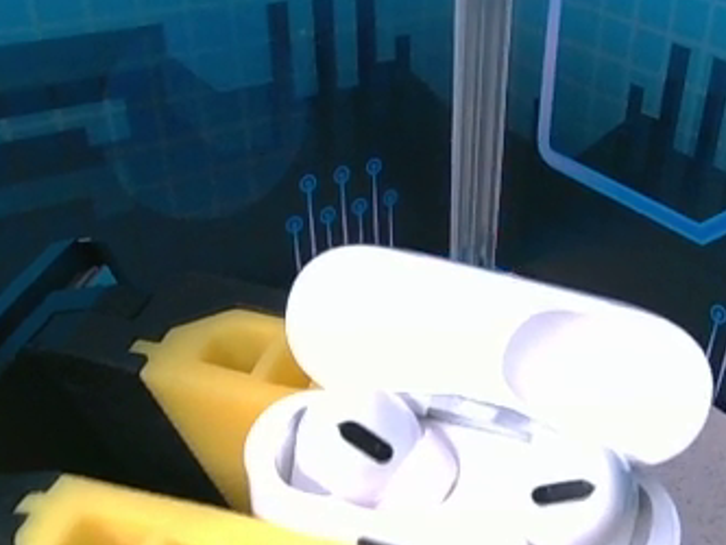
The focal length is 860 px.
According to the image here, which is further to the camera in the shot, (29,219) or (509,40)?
(509,40)

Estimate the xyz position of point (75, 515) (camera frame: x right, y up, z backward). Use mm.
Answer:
(-37, -32, -116)

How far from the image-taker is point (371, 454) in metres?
0.111

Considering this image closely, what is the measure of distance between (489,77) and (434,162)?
107mm

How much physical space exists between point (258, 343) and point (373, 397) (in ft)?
0.105

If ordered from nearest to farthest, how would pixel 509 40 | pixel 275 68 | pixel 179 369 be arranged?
1. pixel 179 369
2. pixel 275 68
3. pixel 509 40

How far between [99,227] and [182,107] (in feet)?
0.401

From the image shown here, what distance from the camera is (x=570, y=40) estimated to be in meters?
0.785

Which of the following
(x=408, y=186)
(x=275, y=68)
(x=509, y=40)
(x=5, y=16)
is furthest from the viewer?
(x=408, y=186)

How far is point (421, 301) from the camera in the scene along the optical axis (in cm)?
11.8

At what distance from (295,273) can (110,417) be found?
0.738 meters

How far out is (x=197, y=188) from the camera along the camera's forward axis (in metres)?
0.792

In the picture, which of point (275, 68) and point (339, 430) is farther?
point (275, 68)

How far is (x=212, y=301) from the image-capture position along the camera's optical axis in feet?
0.490

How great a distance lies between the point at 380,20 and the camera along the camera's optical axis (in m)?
0.815

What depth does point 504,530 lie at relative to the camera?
105 millimetres

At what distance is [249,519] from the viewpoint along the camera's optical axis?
115mm

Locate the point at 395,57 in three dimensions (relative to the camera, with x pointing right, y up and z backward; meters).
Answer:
(0.034, 0.206, -0.840)

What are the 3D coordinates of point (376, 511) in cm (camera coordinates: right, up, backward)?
(0.2, -3.1, -11.1)

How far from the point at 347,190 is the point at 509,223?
0.613 feet

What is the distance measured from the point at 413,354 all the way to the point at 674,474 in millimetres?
615

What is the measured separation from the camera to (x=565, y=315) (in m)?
0.112

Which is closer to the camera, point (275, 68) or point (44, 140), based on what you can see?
point (44, 140)
